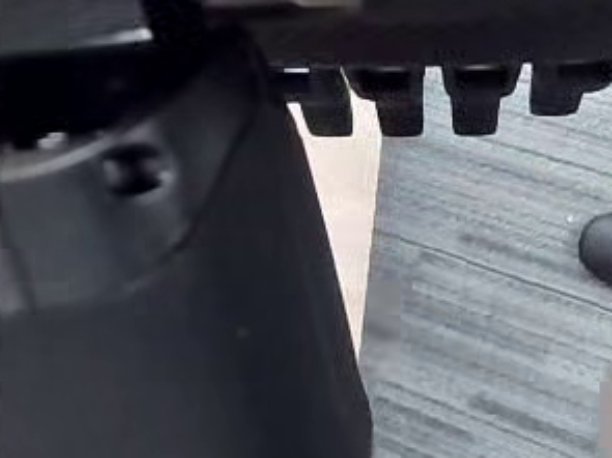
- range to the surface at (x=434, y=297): 600 mm.
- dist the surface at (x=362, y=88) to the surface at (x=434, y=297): 515 mm.
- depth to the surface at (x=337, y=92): 101 mm.
